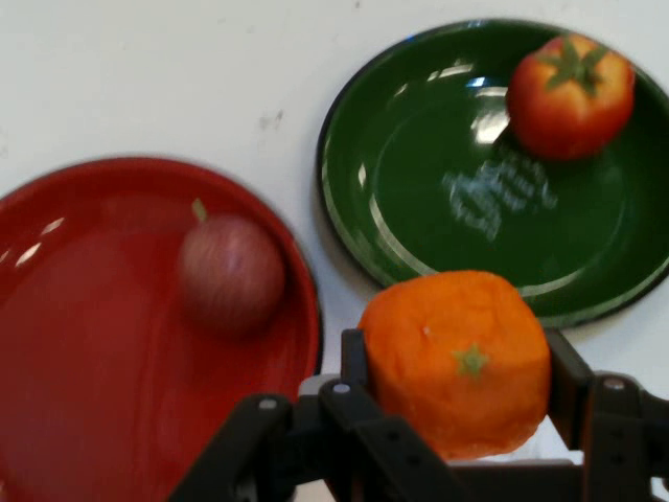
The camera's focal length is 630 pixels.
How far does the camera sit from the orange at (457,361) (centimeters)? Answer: About 15.4 cm from the camera.
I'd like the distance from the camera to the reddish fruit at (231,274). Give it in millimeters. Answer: The camera is 339 mm from the reddish fruit at (231,274).
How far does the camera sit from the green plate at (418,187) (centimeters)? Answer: About 41.2 cm from the camera.
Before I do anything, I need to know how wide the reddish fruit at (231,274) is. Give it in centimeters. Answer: Close to 6.0 cm.
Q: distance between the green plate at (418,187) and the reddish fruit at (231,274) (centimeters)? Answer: They're about 14.3 cm apart.
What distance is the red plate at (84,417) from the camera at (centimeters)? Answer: Looks like 36.5 cm.
